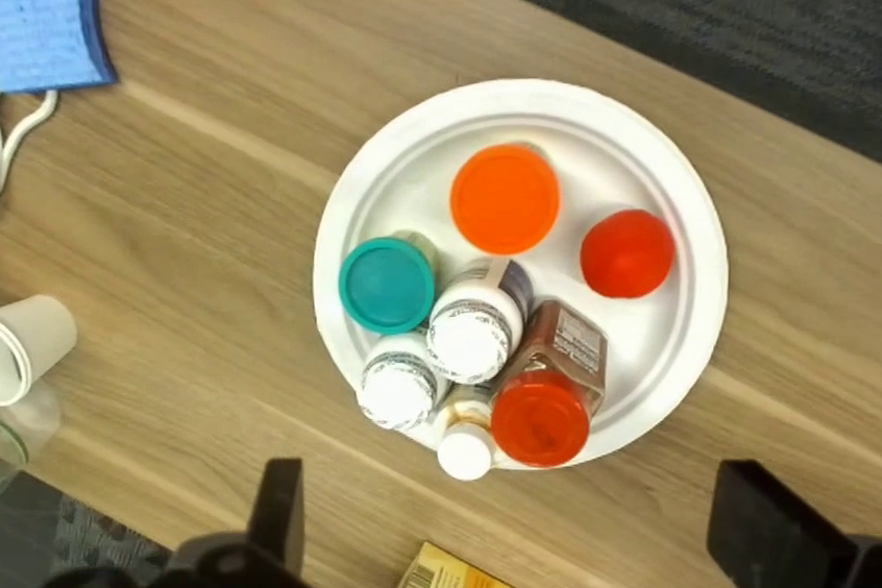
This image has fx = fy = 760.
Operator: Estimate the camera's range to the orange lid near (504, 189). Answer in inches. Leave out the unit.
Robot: 13.9
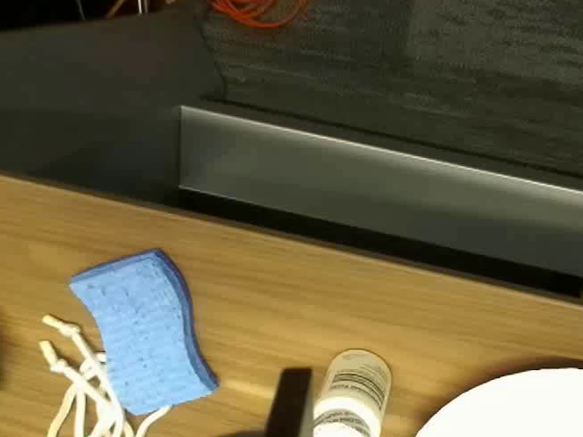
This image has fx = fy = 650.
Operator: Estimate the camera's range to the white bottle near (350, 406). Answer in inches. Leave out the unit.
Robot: 15.5
